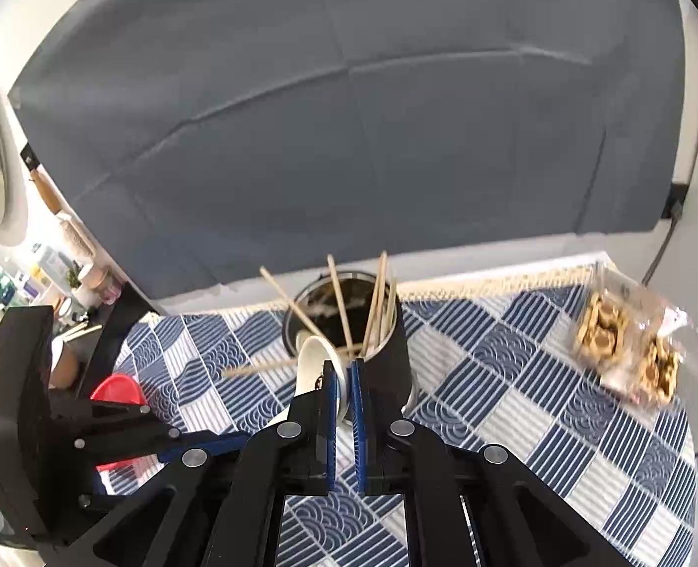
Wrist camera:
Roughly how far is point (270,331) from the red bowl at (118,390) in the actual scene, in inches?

12.2

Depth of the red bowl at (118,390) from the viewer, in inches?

15.8

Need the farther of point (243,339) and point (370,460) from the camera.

point (243,339)

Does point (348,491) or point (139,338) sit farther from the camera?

point (139,338)

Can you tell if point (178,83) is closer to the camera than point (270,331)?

yes

